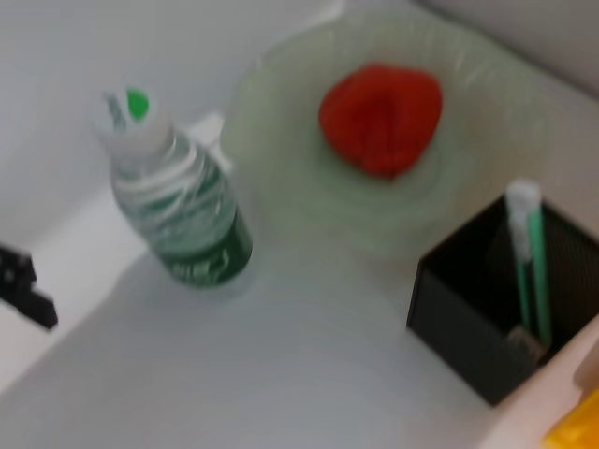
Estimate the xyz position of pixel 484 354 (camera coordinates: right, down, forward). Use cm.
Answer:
(8.9, 6.4, 28.4)

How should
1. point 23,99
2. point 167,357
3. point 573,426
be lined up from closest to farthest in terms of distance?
point 573,426
point 167,357
point 23,99

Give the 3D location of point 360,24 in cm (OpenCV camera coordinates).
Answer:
(4.2, -15.4, 43.6)

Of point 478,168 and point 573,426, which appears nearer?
point 573,426

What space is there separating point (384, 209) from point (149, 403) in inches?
7.99

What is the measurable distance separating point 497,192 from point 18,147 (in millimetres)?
380

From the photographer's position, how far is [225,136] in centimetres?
39.2

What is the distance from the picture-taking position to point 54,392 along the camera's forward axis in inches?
14.22

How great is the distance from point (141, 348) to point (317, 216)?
15.0 cm

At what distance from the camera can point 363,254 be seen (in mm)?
392

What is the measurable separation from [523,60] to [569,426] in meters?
0.317

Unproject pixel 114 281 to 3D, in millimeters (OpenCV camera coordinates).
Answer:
(-133, 39, 398)

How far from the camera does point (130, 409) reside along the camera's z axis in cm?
35.2

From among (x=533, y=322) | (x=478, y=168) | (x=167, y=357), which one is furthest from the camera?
(x=478, y=168)

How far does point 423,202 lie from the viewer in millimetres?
407

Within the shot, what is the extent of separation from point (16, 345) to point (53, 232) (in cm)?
8.6

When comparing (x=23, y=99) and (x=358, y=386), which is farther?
(x=23, y=99)

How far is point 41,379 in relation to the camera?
1.201 feet

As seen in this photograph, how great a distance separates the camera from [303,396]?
348 mm

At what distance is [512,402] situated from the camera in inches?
13.25

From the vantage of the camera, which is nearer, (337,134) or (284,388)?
(284,388)

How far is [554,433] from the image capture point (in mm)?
263

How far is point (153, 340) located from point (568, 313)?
25.3 cm
